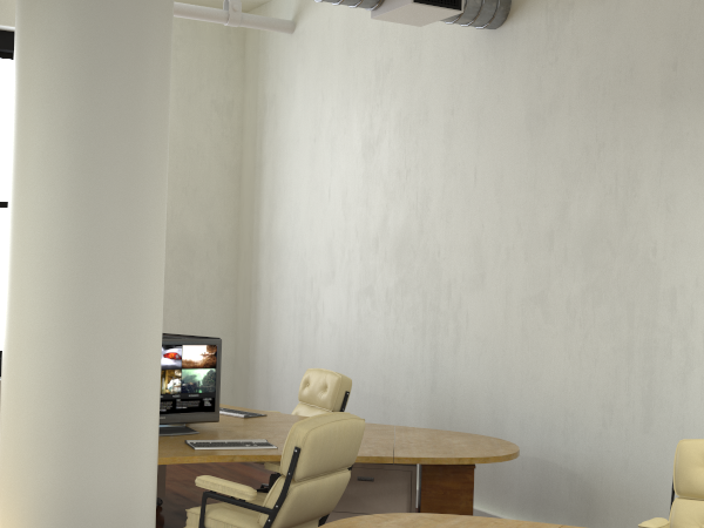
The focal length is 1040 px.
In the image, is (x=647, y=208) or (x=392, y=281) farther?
(x=392, y=281)

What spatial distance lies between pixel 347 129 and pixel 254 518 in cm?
462

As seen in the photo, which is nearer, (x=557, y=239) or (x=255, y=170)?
(x=557, y=239)

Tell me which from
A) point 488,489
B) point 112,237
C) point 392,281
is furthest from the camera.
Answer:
point 392,281

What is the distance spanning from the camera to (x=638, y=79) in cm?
630

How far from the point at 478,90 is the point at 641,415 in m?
2.60

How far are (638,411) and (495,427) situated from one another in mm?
1259

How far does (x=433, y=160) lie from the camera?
7947mm

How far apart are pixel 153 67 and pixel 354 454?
2664 mm

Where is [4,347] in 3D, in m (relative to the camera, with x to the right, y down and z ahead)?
(-1.12, 0.27, 3.24)

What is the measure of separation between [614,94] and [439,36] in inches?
73.8

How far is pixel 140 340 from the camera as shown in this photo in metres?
3.23

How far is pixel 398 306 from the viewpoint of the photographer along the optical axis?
8267 mm

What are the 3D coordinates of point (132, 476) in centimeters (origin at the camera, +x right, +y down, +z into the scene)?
(-69, 67, 321)

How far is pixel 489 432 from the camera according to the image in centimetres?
730

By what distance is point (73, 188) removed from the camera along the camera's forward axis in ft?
10.2

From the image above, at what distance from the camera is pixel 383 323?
8.44m

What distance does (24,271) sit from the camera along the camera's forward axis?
315 centimetres

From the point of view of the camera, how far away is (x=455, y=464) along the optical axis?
5744 mm

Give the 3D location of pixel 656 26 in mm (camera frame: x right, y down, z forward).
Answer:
(1727, -1364, 6203)

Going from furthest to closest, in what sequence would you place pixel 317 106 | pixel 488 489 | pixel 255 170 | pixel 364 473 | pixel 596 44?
pixel 255 170, pixel 317 106, pixel 488 489, pixel 596 44, pixel 364 473

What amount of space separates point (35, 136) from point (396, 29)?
18.5ft

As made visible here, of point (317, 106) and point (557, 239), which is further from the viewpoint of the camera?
point (317, 106)
